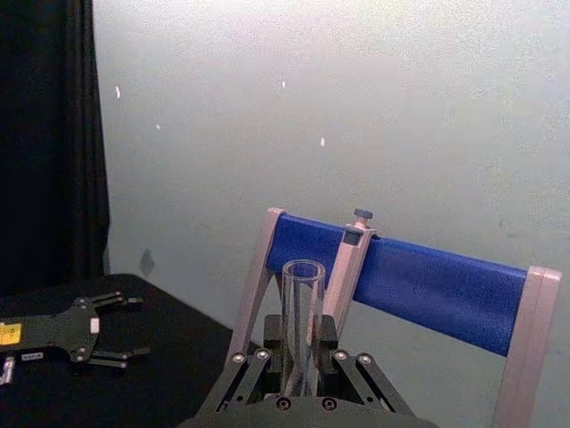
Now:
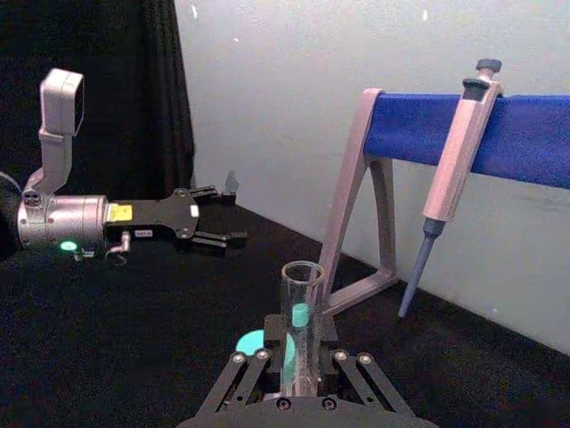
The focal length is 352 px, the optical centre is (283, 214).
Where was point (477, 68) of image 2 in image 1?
[355, 213]
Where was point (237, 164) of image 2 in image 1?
[153, 244]
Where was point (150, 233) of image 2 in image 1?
[40, 355]
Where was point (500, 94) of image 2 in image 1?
[374, 235]
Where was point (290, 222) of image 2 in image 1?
[205, 308]
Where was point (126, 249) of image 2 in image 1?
[8, 379]
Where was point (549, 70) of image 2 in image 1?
[415, 205]
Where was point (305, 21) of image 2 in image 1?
[223, 125]
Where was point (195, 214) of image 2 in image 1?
[95, 329]
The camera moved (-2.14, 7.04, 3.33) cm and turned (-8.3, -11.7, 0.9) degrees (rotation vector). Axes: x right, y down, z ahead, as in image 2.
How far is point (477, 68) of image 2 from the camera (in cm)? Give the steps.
Same point in image 1: (355, 213)
Lens distortion: small
Corrected for the turn = (355, 213) rotated by (8.3, 11.7, -0.9) degrees = (435, 158)
Parallax in y = 158 - 68 = 90 px
Pixels from centre = 158 - 214 = -56 px
Depth = (focal length * move down - pixels from centre * move ahead) / parallax = (352 * 7.04 - (-56) * 3.33) / 90 = (2478.08 - (-186.48)) / 90 = 2664.56 / 90 = 29.6 cm
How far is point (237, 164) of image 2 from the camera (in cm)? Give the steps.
Same point in image 1: (153, 244)
Lens distortion: small
Corrected for the turn = (153, 244) rotated by (8.3, 11.7, -0.9) degrees = (230, 194)
Parallax in y = 194 - 164 = 30 px
Pixels from centre = 194 - 214 = -20 px
Depth = (focal length * move down - pixels from centre * move ahead) / parallax = (352 * 7.04 - (-20) * 3.33) / 30 = (2478.08 - (-66.6)) / 30 = 2544.68 / 30 = 84.8 cm
